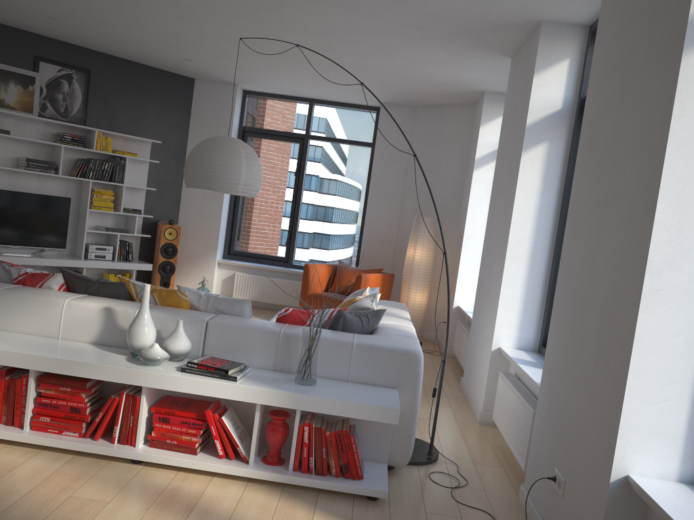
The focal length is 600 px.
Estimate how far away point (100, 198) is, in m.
7.372
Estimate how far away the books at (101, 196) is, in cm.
738.4
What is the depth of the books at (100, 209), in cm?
737.2
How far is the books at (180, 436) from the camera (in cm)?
320.0
